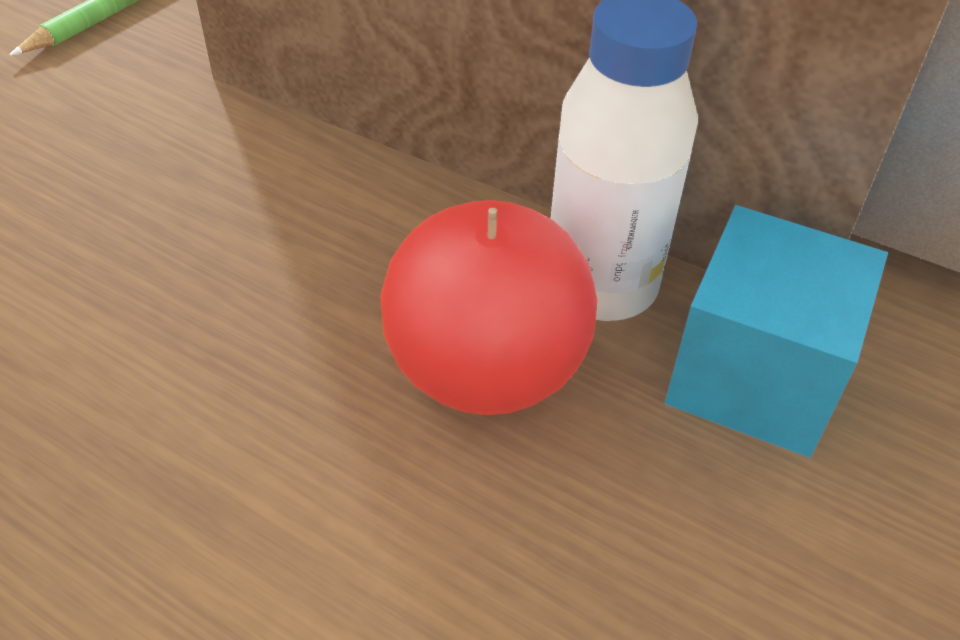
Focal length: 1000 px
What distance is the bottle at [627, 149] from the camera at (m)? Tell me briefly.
The camera is separated from the bottle at [627, 149] by 0.30 meters.
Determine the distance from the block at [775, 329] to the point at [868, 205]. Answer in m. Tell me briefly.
Measured point to point, the block at [775, 329] and the point at [868, 205] are 0.09 meters apart.
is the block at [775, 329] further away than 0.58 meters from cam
No.
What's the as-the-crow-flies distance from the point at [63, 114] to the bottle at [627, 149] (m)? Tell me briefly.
The point at [63, 114] and the bottle at [627, 149] are 0.26 meters apart.
